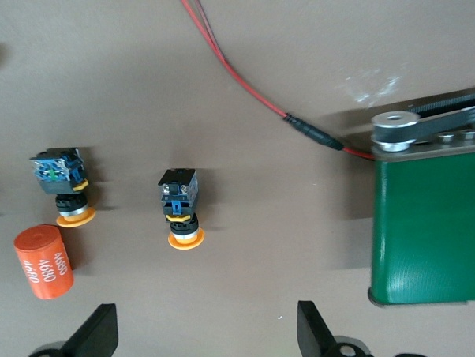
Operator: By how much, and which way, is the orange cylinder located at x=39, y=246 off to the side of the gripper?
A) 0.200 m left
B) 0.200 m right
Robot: A) 0.200 m left
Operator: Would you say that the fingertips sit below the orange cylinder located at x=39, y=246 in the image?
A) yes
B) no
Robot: A) yes
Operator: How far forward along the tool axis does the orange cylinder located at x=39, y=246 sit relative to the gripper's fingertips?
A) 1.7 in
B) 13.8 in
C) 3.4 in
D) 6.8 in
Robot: D) 6.8 in
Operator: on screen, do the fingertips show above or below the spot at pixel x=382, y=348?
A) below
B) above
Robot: B) above
